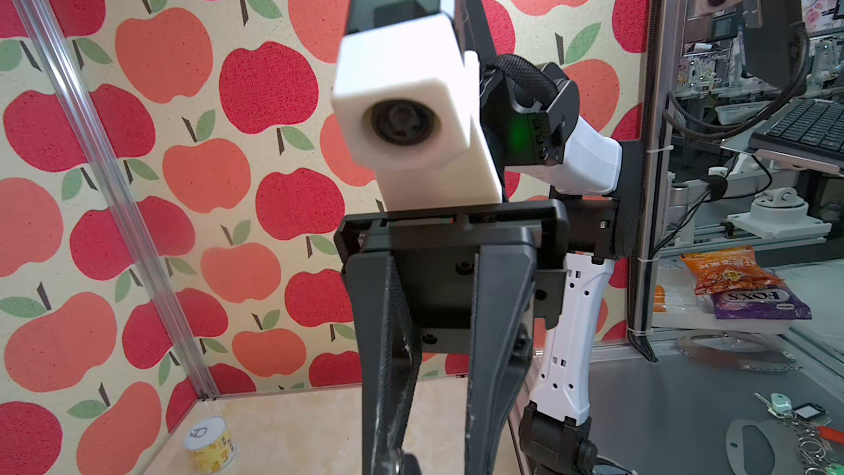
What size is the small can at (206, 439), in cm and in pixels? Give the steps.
Physical size ≈ 9.2 cm
Endpoints: (199, 423), (221, 469)
Apparent size = √((221 - 199)² + (469 - 423)²) = 51 px
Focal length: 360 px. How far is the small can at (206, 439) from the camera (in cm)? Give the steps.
Distance = focal length × physical size / apparent size = 360 × 9.2 / 51 = 64.9 cm
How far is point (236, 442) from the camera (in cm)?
73.1
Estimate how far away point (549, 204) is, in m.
0.155
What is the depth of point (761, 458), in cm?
51.2
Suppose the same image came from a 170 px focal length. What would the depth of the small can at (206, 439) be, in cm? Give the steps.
Distance = focal length × physical size / apparent size = 170 × 9.2 / 51 = 30.7 cm
